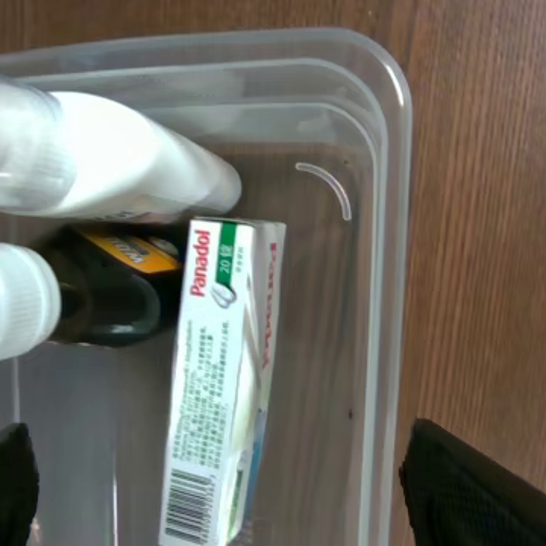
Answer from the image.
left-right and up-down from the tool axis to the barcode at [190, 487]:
Left 1.1 centimetres / down 7.3 centimetres.
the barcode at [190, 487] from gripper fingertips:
9.0 centimetres.
